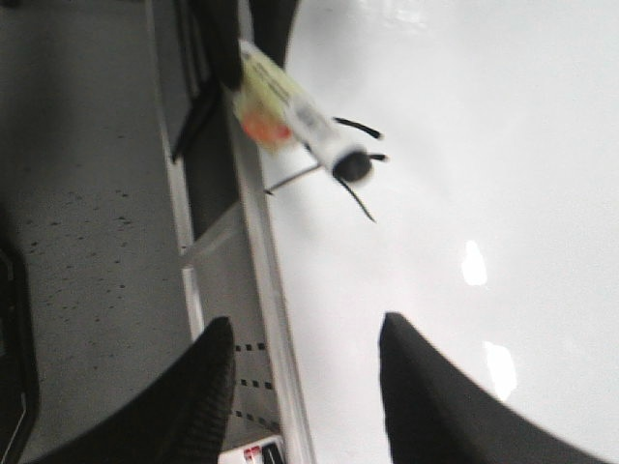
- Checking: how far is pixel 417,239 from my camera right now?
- approximately 0.287 m
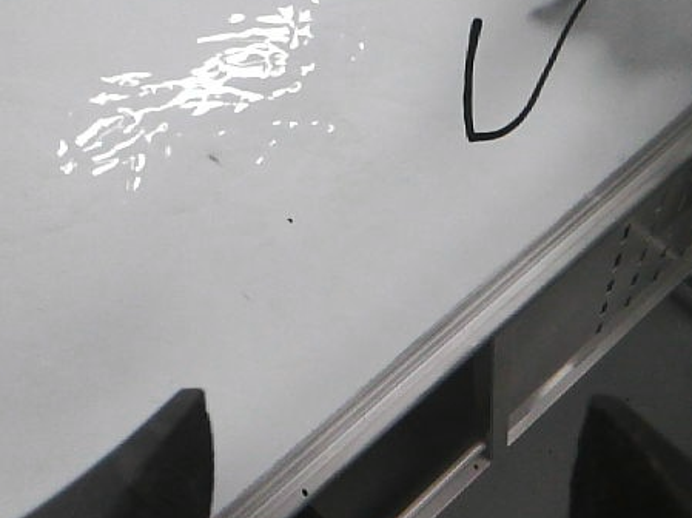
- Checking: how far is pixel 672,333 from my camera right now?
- approximately 1.141 m
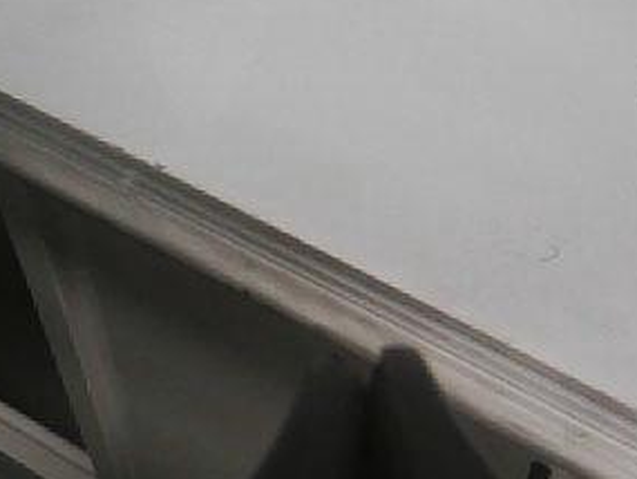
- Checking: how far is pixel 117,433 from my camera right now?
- approximately 0.581 m
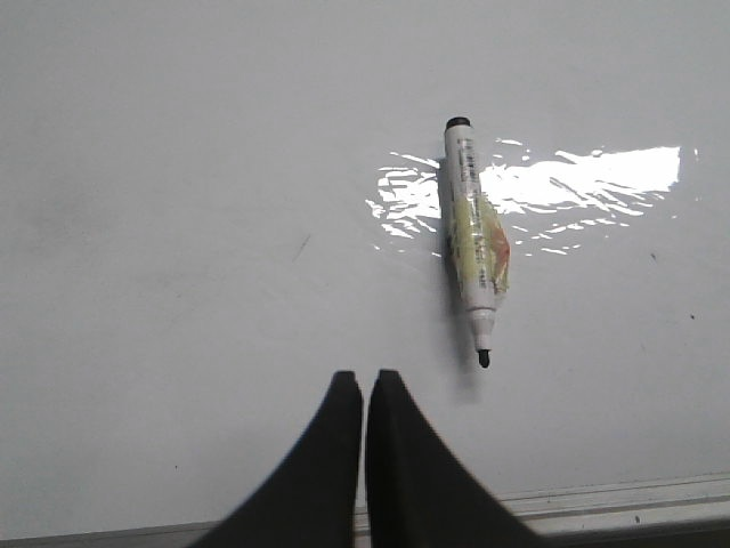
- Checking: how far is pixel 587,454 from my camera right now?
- approximately 0.255 m
